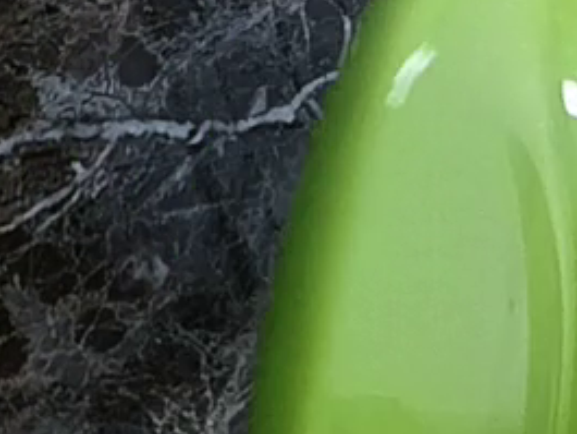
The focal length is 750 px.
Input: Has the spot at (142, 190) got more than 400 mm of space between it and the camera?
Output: no
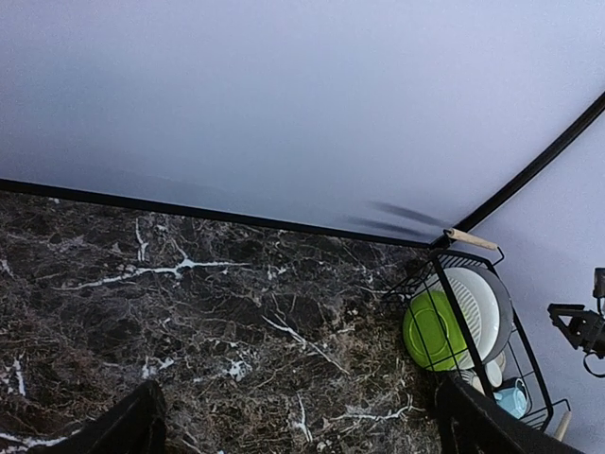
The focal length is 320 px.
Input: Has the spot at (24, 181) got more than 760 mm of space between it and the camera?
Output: no
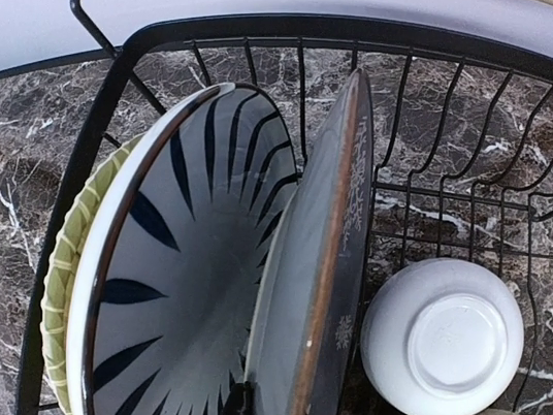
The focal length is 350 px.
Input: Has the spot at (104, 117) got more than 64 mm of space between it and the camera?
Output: yes
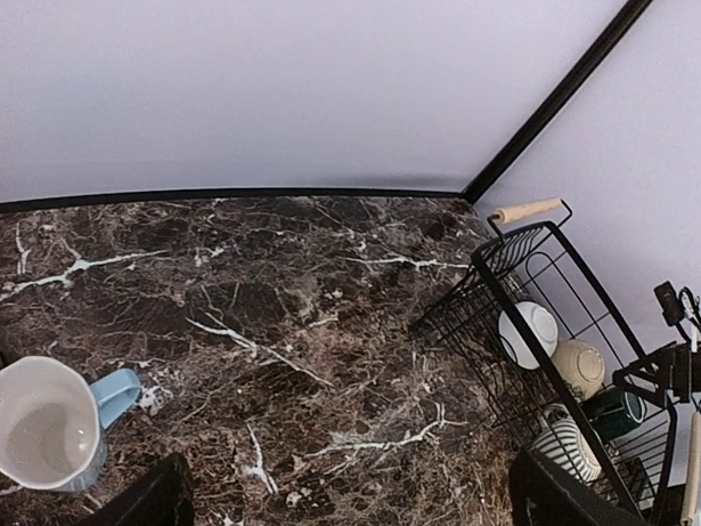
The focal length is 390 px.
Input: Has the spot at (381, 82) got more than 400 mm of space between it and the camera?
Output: yes
